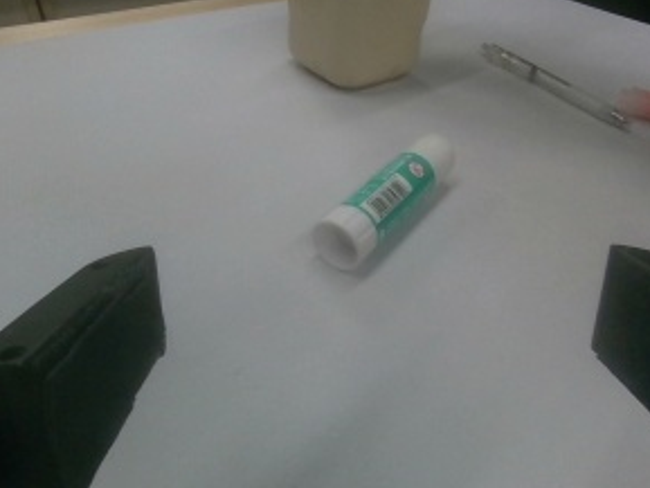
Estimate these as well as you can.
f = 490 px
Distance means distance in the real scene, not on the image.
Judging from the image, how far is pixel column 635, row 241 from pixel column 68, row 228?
about 0.276 m
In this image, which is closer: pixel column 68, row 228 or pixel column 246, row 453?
pixel column 246, row 453
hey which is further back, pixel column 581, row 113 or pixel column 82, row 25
pixel column 82, row 25
